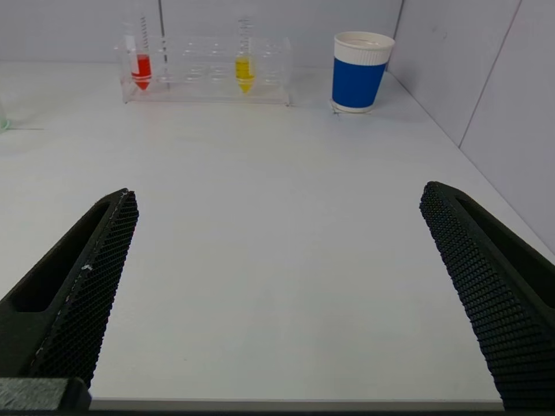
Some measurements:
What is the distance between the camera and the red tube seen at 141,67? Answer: Roughly 0.507 metres from the viewpoint.
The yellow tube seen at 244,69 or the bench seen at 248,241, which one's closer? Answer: The bench is nearer.
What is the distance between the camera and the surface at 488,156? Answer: 0.418 metres from the camera.
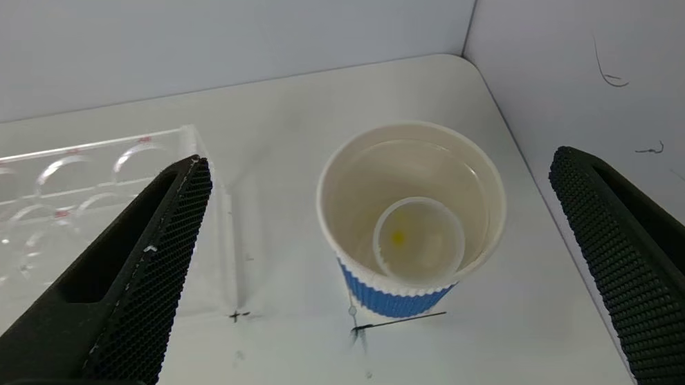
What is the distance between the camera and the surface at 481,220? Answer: Roughly 0.185 metres from the viewpoint.
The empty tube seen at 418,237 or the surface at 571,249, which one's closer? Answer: The empty tube seen at 418,237 is nearer.
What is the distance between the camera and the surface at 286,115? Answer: 0.330 metres from the camera.
